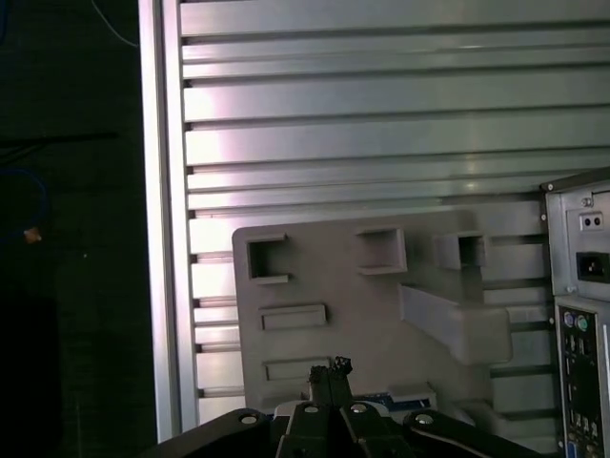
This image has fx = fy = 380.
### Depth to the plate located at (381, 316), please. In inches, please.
The plate located at (381, 316) sits about 13.0 inches away.

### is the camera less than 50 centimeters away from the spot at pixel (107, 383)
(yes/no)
no

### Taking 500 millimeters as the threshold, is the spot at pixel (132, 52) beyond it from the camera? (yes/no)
yes

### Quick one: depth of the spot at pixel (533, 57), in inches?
Approximately 13.7 inches.

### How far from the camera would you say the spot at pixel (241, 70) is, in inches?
13.5 inches or so.

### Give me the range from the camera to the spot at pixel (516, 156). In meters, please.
It's roughly 0.345 meters from the lens.

